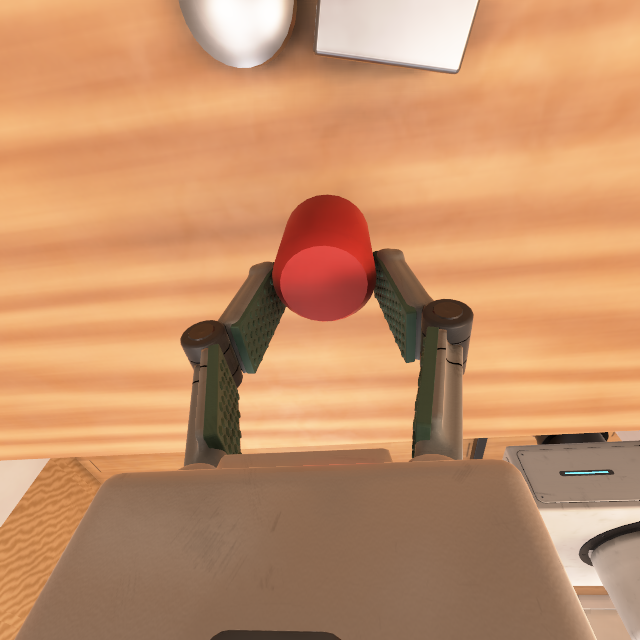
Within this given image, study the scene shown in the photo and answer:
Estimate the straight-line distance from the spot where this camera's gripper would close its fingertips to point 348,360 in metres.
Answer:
0.157

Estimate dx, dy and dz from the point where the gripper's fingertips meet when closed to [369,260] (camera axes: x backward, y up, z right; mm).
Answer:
(20, 10, 16)

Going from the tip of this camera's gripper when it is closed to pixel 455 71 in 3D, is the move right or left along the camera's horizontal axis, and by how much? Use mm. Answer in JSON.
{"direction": "right", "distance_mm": 51}

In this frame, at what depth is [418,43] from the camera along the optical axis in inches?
5.26

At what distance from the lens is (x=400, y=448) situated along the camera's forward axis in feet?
5.592

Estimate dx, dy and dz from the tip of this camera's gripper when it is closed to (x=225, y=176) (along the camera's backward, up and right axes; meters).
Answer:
(-0.057, 0.075, -0.062)

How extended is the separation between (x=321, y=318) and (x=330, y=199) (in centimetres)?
5.8

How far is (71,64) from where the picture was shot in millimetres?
183

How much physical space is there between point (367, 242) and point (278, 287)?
0.042m

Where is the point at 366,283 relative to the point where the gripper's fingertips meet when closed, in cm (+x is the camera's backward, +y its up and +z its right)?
(1.8, 0.1, 1.6)

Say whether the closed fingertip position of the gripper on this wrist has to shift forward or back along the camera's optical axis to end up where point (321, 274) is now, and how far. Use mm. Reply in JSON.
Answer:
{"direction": "back", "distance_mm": 19}

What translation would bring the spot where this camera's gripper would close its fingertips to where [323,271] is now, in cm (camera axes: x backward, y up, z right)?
(2.0, 0.5, -0.2)

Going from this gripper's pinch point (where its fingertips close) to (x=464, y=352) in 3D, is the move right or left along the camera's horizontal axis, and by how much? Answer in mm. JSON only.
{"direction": "right", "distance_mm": 44}

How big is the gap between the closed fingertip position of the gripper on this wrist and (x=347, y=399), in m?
0.202

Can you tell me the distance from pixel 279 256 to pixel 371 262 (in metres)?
0.037

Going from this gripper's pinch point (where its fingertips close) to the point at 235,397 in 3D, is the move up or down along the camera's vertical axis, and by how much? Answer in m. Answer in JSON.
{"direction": "down", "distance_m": 0.041}

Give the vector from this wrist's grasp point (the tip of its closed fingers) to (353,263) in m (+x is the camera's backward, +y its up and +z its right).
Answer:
(0.023, 0.008, 0.010)

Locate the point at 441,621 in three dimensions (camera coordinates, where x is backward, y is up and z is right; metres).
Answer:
(-0.042, -0.037, 0.015)

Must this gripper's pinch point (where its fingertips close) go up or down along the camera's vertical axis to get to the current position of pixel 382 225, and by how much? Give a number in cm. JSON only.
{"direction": "up", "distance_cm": 4.9}

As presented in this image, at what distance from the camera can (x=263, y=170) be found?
0.211 metres
